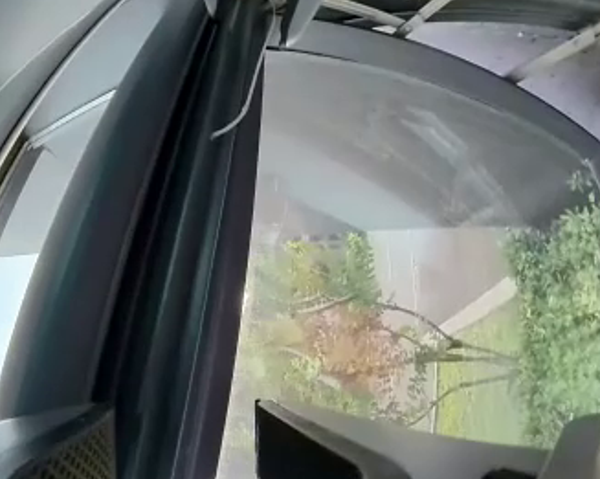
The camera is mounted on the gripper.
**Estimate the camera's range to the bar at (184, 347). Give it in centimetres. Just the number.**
11.2

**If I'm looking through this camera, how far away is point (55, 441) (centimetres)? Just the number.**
4.6

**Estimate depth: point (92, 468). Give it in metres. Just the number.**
0.062

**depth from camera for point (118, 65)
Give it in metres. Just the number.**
0.388

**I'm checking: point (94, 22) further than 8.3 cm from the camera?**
Yes.

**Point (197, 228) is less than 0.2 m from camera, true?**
Yes.

